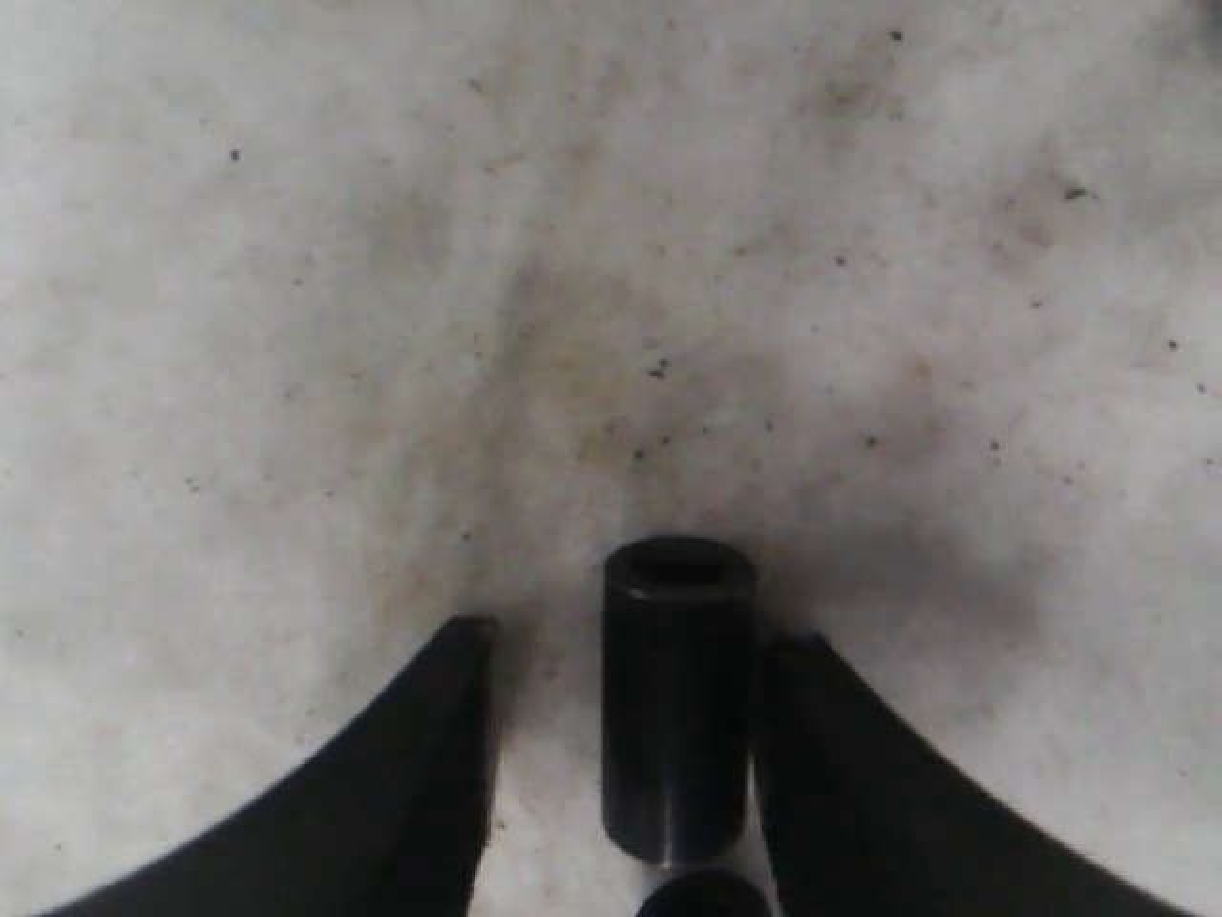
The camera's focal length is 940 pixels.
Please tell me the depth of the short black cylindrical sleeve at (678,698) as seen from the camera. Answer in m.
I'd estimate 0.107 metres.

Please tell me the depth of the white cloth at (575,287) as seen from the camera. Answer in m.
I'd estimate 0.112 metres.

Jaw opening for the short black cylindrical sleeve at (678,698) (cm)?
Around 1.8 centimetres, I'd say.

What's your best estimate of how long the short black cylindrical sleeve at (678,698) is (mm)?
About 38 millimetres.

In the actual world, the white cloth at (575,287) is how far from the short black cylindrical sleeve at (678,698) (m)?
My estimate is 0.049 metres.

